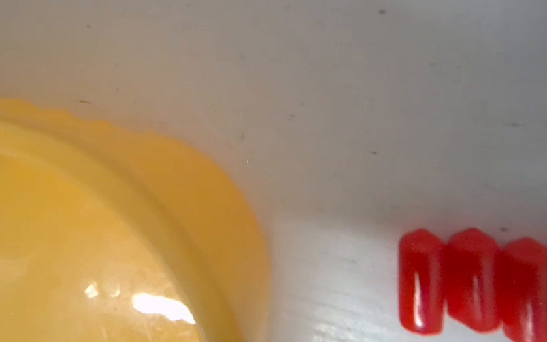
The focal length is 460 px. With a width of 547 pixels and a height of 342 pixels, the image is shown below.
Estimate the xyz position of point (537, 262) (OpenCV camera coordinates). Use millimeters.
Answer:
(62, 19, 120)

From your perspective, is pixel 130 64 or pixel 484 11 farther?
pixel 130 64

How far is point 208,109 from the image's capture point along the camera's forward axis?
136mm

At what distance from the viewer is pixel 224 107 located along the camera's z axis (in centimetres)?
13.5

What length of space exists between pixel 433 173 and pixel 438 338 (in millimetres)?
44

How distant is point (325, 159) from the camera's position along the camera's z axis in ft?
0.44

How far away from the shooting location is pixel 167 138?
0.14 meters

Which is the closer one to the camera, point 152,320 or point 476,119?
point 476,119

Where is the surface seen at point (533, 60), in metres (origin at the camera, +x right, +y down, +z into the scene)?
(0.062, -0.026, 0.117)

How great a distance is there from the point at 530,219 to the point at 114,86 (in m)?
0.12

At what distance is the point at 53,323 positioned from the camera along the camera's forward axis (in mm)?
167

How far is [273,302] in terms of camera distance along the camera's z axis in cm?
14.8

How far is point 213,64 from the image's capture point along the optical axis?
132 mm

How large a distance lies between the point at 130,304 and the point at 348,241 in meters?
0.08

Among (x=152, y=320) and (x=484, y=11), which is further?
(x=152, y=320)

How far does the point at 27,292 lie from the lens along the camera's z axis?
16.6cm

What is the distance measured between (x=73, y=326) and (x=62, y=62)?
0.09m

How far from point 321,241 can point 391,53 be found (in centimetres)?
5.3

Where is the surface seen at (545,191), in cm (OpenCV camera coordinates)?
(6.7, 0.4, 12.4)

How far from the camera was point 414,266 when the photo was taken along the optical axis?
0.415 ft

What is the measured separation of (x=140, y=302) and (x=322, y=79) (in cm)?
9.2
